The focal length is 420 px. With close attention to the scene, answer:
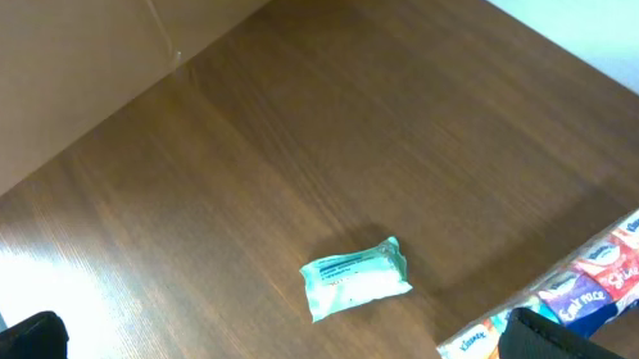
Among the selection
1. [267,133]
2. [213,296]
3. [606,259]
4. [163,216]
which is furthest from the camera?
[267,133]

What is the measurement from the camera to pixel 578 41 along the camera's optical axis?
58.7 centimetres

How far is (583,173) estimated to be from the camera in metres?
0.53

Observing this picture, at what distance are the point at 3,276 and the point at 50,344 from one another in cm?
56.1

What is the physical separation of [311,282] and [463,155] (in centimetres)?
25.9

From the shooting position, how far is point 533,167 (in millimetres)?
537

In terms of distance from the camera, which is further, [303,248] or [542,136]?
[542,136]

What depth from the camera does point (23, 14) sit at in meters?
0.43

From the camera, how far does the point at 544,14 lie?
60.0cm

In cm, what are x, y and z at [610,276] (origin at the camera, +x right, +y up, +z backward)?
(28.6, -9.6, -42.0)

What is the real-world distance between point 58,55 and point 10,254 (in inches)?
10.51

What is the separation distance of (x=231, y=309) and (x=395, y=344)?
19.1 centimetres

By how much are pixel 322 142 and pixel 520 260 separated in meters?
0.28

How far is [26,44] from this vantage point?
453mm

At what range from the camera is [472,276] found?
48.5cm

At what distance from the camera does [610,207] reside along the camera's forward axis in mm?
511

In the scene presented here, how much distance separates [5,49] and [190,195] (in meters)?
0.26

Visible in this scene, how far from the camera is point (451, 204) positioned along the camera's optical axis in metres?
0.52

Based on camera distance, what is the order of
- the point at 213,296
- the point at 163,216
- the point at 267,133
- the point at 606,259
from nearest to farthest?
the point at 606,259, the point at 213,296, the point at 163,216, the point at 267,133

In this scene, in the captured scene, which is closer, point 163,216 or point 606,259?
point 606,259

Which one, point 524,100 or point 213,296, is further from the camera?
point 524,100

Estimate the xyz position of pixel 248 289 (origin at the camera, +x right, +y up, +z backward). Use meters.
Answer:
(-0.085, -0.131, -0.491)

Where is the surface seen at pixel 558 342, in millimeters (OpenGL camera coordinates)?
(43, -30, -76)
